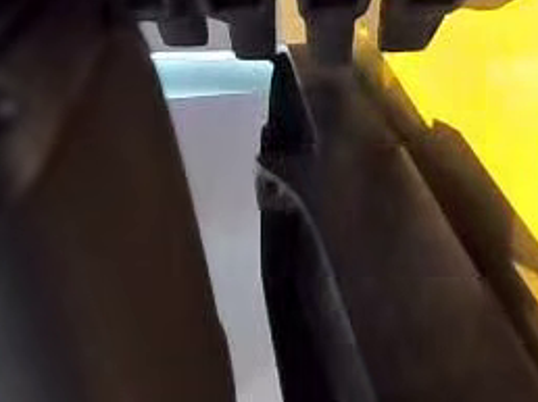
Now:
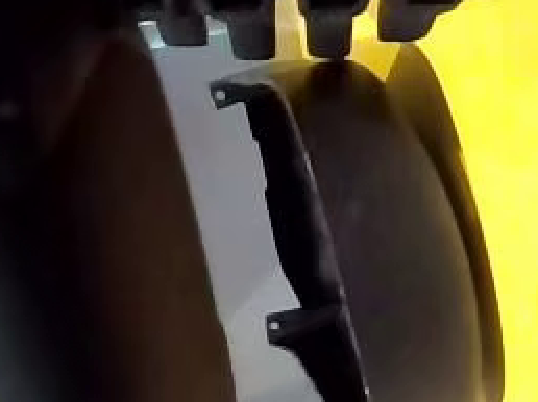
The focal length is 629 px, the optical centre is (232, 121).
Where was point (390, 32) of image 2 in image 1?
on the gripper
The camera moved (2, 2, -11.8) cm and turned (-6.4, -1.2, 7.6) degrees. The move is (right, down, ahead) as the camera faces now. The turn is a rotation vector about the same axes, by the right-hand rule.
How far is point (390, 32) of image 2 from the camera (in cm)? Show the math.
Match in image 1: it moves with the camera, so can't triangulate
Depth by eye ~ 12.9 cm
